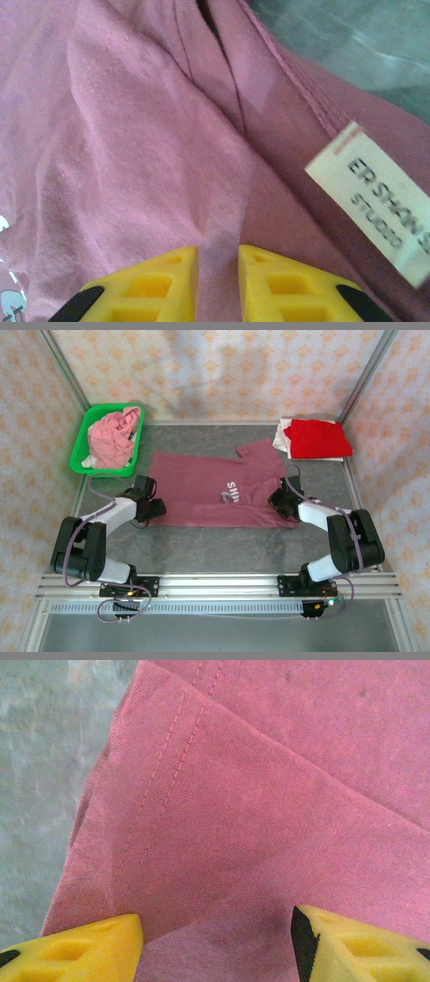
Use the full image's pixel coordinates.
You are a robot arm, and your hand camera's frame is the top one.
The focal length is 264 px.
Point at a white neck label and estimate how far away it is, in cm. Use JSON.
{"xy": [373, 201], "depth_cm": 7.2}
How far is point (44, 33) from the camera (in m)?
0.144
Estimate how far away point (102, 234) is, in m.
0.130
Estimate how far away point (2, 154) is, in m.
0.176
